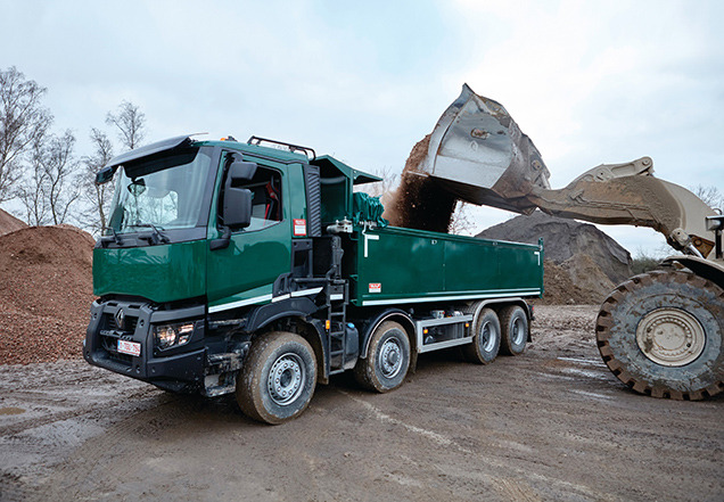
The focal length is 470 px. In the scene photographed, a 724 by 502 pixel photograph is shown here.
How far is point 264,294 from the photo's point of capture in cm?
499

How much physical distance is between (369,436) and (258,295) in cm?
186

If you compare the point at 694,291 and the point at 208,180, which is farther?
the point at 694,291

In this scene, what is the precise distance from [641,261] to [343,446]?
120 feet

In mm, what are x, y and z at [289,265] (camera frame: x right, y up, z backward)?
(-820, -168, -5281)

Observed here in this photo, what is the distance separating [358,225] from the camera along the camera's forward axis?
6.02 metres

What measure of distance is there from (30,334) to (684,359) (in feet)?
39.4

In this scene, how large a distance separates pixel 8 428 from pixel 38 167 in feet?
95.0

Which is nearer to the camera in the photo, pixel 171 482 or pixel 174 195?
pixel 171 482

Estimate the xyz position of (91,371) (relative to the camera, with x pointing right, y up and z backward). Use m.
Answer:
(-4.54, -2.03, -7.82)

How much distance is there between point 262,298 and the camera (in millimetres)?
4957

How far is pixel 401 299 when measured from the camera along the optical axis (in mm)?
6680

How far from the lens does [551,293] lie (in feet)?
78.8

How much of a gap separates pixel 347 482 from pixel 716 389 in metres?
5.08

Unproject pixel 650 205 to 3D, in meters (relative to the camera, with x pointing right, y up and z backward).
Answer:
(4.47, 0.71, -7.22)

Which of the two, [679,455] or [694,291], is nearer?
[679,455]

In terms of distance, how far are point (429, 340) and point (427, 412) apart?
1.78 metres

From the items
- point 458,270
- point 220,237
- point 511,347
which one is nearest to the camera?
point 220,237

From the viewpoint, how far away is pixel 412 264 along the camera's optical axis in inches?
270

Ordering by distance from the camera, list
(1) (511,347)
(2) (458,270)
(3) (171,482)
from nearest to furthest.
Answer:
(3) (171,482) → (2) (458,270) → (1) (511,347)

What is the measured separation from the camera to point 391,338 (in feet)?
21.6

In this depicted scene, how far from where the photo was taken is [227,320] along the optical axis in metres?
4.69

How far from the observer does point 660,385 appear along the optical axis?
6121 mm
